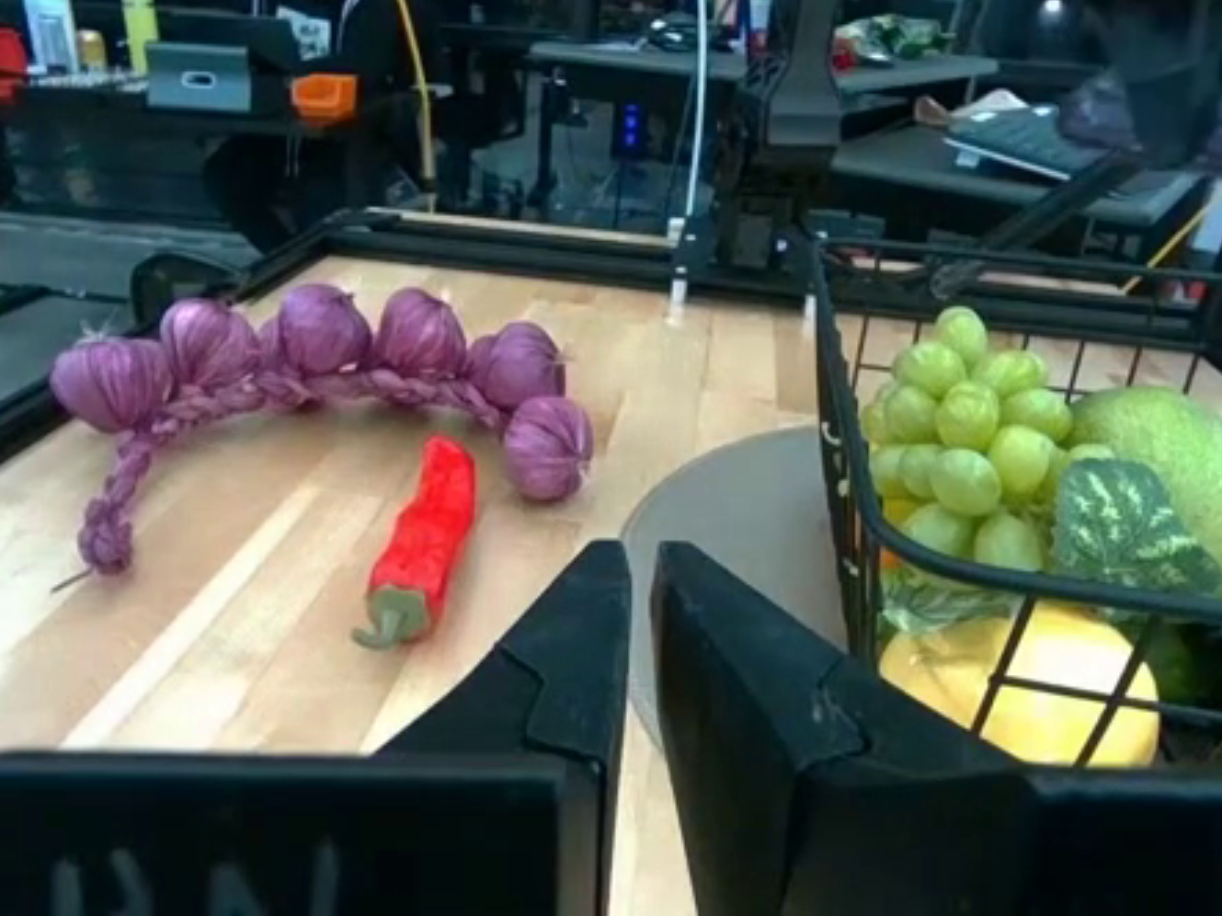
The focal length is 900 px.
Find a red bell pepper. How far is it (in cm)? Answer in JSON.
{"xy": [415, 569], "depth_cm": 36.5}
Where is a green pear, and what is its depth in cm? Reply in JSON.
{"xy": [1162, 431], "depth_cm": 29.1}
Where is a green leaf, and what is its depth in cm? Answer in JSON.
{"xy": [1124, 542], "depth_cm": 25.5}
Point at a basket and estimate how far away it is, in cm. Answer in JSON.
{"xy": [1168, 335], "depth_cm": 70.6}
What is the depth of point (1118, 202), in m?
0.903
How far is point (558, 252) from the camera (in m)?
0.846
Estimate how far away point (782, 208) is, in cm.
71.1
